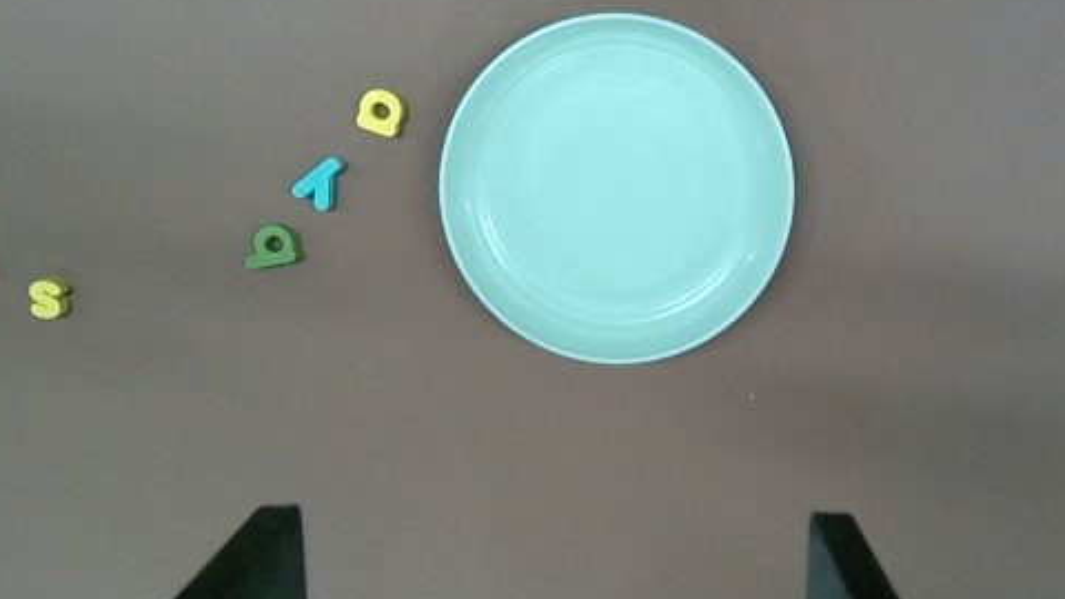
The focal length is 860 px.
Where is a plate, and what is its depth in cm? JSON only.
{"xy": [617, 187], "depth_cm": 49.9}
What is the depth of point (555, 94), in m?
0.49
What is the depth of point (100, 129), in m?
0.52
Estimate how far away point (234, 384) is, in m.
0.54
